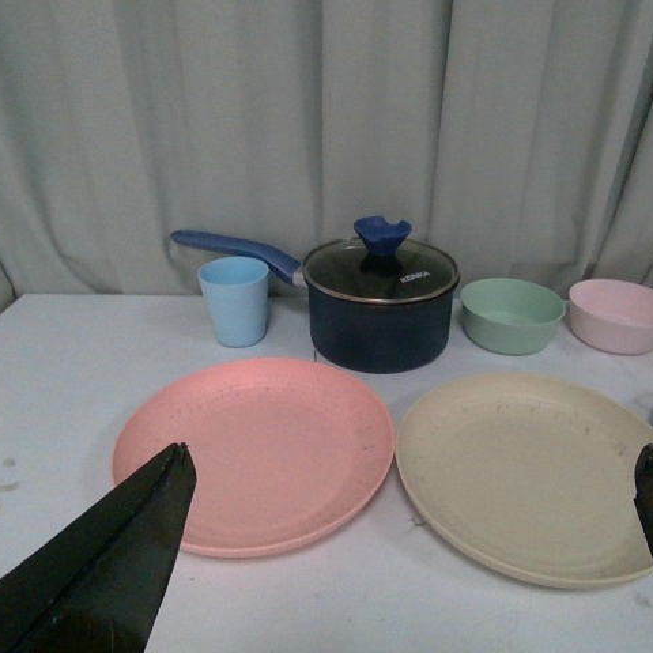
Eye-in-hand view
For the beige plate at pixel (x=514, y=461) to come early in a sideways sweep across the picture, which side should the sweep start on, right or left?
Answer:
Right
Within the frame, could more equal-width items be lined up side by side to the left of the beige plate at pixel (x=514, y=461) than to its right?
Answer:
Yes
